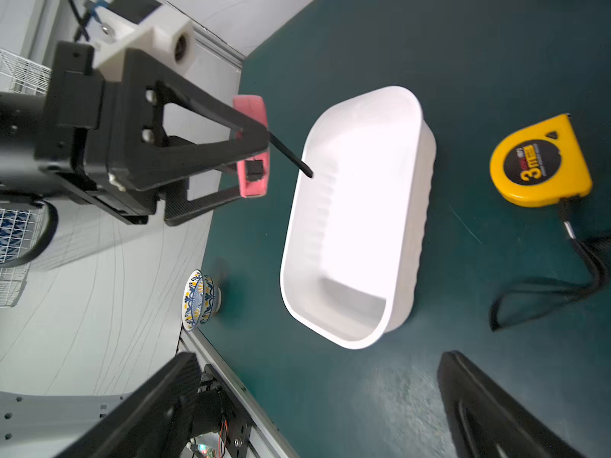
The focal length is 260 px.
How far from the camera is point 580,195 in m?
0.180

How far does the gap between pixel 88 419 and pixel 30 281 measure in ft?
1.259

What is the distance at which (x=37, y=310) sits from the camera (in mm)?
560

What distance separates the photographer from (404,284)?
0.794 feet

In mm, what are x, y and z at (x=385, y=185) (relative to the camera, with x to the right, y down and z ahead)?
(101, -51, 320)

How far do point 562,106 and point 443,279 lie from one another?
169 mm

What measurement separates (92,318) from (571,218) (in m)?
0.846

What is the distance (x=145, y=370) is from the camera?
69.8 centimetres

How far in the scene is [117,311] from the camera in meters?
0.647

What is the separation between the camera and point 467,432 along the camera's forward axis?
0.082 m

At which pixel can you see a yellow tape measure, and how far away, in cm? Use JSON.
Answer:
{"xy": [540, 163], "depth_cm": 19.1}

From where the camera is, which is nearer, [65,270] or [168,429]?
[168,429]

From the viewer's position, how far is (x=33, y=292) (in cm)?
55.3

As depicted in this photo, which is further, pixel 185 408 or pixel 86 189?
pixel 86 189

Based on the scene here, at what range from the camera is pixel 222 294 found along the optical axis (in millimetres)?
586

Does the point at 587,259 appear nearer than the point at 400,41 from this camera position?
Yes

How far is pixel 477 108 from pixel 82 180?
1.085 feet

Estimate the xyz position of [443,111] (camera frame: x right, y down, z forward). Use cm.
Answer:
(15.6, -12.4, 28.2)
